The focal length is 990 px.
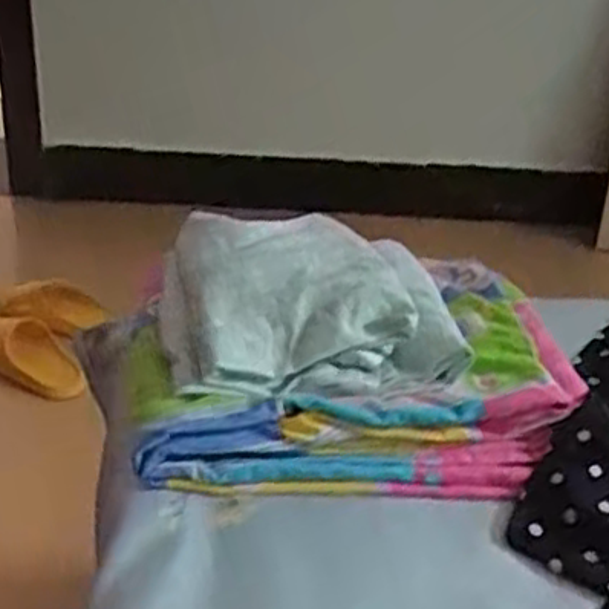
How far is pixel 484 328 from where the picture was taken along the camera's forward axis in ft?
2.608

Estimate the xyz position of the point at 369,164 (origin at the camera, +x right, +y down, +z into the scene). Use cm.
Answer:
(13.7, -29.6, 209.0)

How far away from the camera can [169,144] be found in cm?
197.1

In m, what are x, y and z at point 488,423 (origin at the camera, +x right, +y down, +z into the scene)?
(0.132, 0.085, 0.709)

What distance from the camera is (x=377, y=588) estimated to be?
60.9 centimetres

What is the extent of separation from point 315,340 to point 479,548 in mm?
188

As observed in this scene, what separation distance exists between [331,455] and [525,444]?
0.141m

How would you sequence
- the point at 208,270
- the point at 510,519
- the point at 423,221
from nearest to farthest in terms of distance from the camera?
the point at 510,519 < the point at 208,270 < the point at 423,221

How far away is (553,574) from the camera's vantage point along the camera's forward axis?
25.29 inches

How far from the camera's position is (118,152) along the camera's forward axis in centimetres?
202.0

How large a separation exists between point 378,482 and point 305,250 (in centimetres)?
22.9

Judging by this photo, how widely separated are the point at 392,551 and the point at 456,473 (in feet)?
0.309

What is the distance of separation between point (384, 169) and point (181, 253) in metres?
1.276

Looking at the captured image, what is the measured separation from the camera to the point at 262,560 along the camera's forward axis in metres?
0.627

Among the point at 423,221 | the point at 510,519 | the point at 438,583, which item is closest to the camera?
the point at 438,583

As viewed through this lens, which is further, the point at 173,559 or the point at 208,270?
the point at 208,270

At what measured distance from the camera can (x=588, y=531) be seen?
0.658 meters

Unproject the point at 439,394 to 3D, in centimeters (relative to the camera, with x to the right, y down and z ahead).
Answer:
(9.9, 6.5, 72.1)

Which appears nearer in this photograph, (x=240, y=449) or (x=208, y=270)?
(x=240, y=449)

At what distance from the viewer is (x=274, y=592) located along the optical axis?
0.609m

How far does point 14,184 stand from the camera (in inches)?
87.66

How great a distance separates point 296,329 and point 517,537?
0.214 meters

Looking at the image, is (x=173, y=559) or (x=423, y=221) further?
(x=423, y=221)
